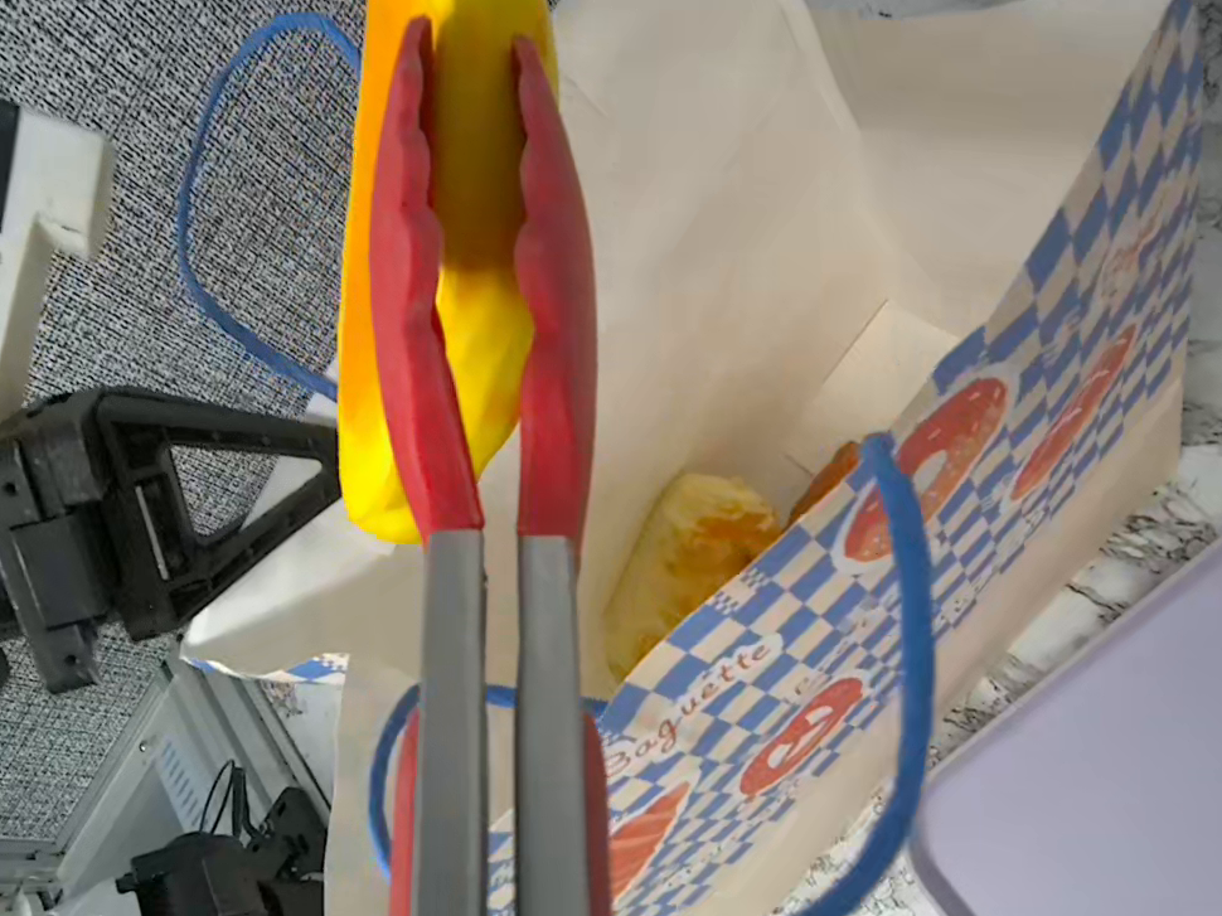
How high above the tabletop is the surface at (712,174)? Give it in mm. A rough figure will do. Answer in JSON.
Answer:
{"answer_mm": 208}
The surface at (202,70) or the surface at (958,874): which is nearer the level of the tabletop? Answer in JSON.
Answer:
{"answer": "surface at (958,874)"}
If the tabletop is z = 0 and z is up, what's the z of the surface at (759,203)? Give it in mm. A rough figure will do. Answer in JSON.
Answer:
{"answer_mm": 183}
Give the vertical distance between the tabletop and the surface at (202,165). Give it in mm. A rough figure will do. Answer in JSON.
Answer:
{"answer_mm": 169}
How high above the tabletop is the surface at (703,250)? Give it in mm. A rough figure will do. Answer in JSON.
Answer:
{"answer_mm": 188}
